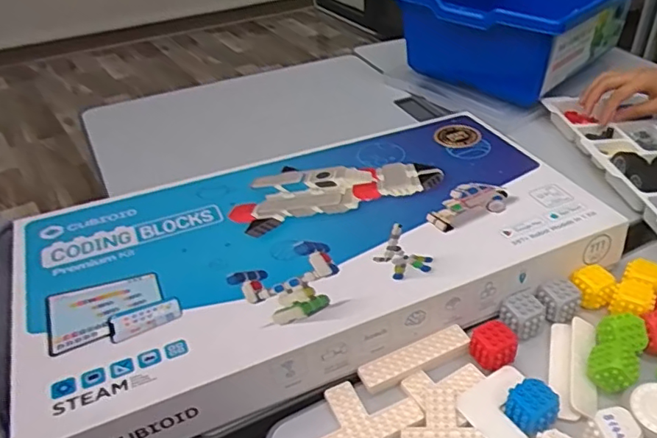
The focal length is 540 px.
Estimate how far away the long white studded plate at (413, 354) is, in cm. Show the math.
Endpoints: (362, 383), (467, 335)
True size ≈ 10.1 cm
Apparent size = √((467 − 362)² + (383 − 335)²) = 115 px
Distance = focal length × true size ÷ apparent size = 540 × 10.1 ÷ 115 = 47.4 cm
